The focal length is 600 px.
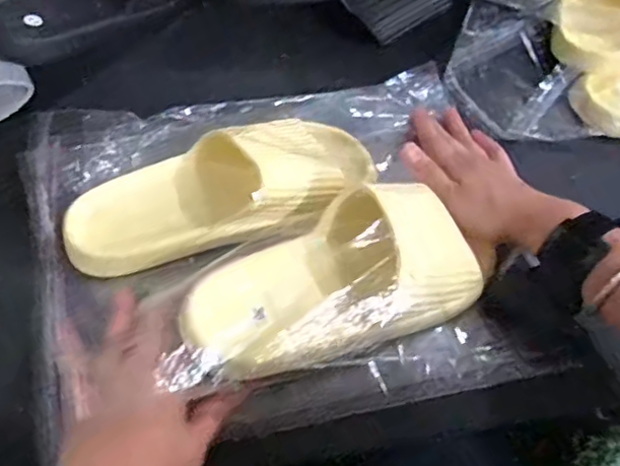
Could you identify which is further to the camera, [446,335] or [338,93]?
[338,93]

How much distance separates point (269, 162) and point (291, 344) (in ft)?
0.46

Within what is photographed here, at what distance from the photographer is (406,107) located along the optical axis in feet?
1.87

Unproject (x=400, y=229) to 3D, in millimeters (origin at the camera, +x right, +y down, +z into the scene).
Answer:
(62, -2, 415)

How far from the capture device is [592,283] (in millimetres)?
421

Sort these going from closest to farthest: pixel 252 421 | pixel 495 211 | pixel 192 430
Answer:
1. pixel 192 430
2. pixel 252 421
3. pixel 495 211

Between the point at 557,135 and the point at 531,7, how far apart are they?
121 millimetres

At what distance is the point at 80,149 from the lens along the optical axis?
506 mm

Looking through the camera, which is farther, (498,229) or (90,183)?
(90,183)

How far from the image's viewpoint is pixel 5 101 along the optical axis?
1.702 ft

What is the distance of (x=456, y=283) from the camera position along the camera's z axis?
16.93 inches

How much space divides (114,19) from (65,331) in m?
0.30

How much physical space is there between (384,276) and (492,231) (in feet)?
0.35

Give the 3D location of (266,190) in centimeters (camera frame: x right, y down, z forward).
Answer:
(-3.2, -3.2, 44.6)

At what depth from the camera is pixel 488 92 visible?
23.75 inches

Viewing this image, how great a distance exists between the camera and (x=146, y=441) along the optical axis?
33.8cm

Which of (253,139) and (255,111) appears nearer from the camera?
(253,139)

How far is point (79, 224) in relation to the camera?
45.6cm

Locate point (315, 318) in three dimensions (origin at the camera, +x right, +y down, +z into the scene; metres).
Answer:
(0.003, 0.056, 0.393)

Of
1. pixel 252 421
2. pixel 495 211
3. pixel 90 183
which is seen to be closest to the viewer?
pixel 252 421

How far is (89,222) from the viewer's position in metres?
0.46

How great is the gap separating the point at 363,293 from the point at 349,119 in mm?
211

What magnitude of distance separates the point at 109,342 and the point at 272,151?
7.18 inches
